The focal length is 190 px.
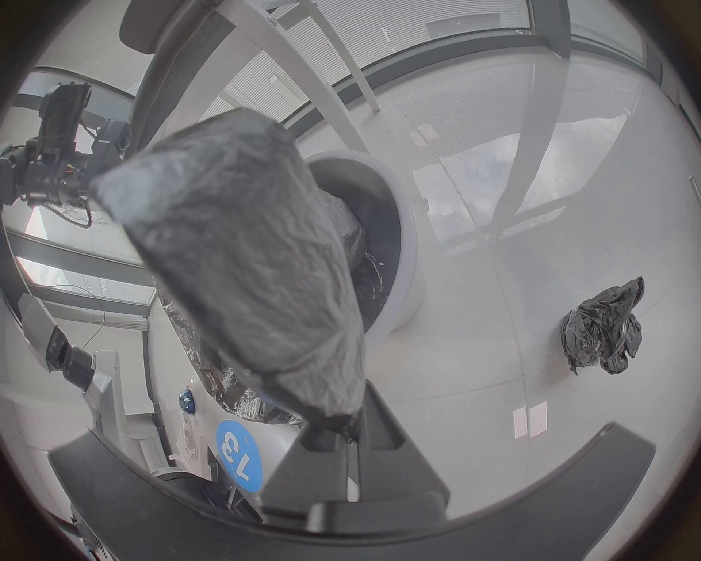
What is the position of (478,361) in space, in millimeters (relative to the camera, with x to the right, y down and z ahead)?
(213, 131, 261)

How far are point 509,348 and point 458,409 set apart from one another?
0.444 ft

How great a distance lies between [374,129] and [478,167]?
306 mm

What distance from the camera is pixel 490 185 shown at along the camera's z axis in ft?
0.918

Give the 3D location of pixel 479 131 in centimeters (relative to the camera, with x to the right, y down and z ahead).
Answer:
(28.3, -33.0, 29.4)

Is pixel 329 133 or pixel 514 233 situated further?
pixel 329 133

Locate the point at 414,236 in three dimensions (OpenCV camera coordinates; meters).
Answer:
(0.039, -0.028, 0.110)

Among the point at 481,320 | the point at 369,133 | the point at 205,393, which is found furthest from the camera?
the point at 369,133

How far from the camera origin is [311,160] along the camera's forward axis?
180 mm

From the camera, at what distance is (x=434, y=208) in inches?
13.09

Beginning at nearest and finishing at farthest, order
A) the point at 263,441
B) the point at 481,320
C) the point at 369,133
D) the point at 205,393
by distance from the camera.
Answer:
the point at 263,441 → the point at 205,393 → the point at 481,320 → the point at 369,133

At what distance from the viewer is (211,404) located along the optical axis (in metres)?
0.183

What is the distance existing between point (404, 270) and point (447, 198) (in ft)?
0.986

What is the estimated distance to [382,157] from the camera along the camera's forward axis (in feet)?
1.337

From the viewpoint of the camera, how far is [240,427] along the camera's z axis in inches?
6.15

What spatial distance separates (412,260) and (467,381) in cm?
28.6

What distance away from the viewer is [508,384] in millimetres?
229

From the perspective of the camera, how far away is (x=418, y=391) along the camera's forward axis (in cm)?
30.1

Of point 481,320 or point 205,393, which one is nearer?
point 205,393

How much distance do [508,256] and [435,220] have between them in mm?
145

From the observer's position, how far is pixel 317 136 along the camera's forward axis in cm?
55.0

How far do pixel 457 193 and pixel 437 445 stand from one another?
47.8 cm

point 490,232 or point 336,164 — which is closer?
point 336,164
